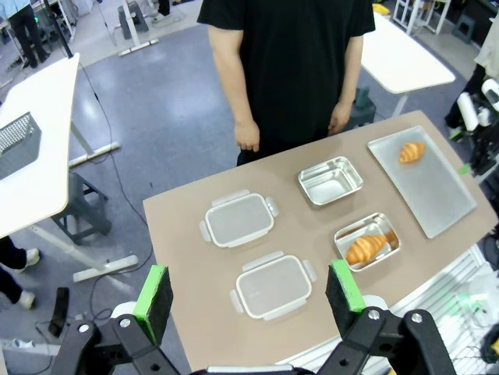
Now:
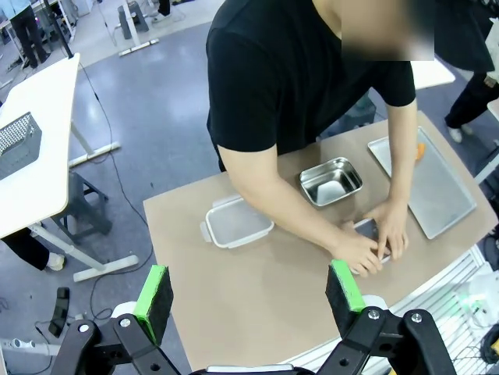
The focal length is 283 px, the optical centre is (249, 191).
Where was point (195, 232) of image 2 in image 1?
[194, 231]
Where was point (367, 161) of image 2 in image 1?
[367, 160]
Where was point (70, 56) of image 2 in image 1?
[70, 56]
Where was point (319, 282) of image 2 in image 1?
[319, 282]
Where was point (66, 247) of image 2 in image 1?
[66, 247]
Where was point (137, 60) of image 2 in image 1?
[137, 60]
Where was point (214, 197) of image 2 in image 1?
[213, 196]
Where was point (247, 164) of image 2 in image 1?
moved
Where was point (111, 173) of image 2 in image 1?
[110, 173]
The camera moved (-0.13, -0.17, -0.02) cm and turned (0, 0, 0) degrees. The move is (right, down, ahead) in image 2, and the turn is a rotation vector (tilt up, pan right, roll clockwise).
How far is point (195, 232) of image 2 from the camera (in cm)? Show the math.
Same point in image 1: (194, 231)
Lens distortion: small
Without the rotation = (194, 231) rotated by (0, 0, 0) degrees = (194, 231)
Parallax in x = 194 - 195 = -1 px, too small to triangulate
Estimated depth ~ 82.1 cm
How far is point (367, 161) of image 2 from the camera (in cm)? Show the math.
Same point in image 1: (367, 160)
Lens distortion: too large to triangulate
Estimated depth ~ 93.4 cm
